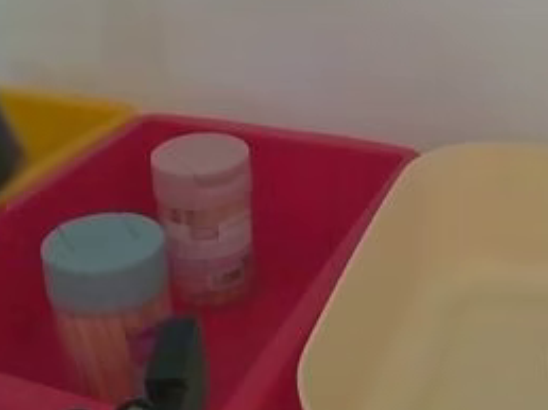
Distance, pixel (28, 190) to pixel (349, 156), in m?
The distance is about 0.16 meters.
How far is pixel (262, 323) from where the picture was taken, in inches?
Somewhere near 17 inches.
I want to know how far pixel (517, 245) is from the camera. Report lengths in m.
I'd say 0.44 meters.
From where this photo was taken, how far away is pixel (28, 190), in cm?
I'd say 42 centimeters.
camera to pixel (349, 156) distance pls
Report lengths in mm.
Its depth is about 450 millimeters.
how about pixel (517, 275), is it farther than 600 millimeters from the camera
no
